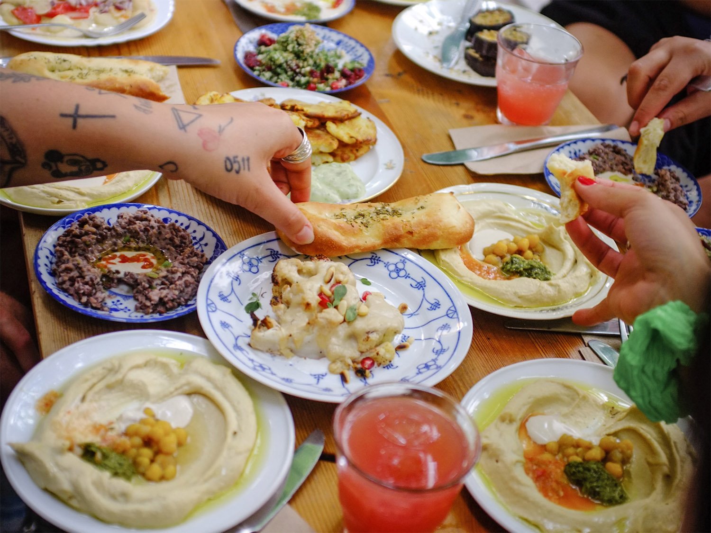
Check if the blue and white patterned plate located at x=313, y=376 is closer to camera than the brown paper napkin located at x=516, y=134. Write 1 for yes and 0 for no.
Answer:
1
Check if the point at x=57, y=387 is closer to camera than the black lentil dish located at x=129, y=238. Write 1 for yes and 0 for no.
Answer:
1
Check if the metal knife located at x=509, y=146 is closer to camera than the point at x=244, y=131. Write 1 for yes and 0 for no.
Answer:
0
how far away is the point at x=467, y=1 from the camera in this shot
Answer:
110.5 cm
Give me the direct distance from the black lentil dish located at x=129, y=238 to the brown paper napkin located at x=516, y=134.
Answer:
46.5 cm
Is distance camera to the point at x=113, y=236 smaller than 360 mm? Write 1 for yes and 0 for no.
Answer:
0
